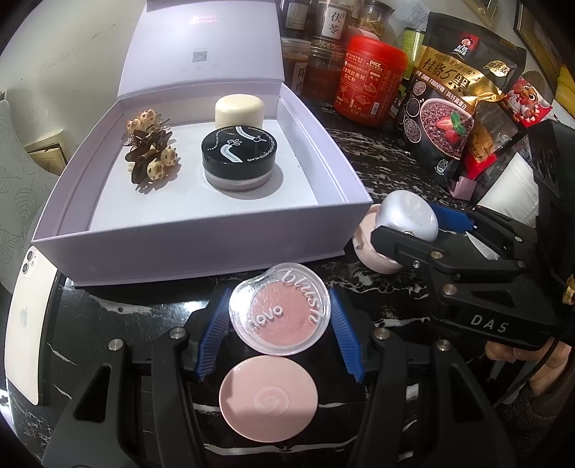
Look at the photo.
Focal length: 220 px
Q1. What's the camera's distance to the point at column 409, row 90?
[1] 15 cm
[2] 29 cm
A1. 2

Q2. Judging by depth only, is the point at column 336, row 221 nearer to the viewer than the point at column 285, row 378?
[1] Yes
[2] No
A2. 2

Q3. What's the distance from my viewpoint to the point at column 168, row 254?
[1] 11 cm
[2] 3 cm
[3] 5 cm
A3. 1

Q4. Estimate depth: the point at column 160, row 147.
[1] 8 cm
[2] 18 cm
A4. 2

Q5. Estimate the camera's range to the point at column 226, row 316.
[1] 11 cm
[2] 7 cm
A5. 1

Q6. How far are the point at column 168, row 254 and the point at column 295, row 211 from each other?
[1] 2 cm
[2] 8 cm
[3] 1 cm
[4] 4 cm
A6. 2

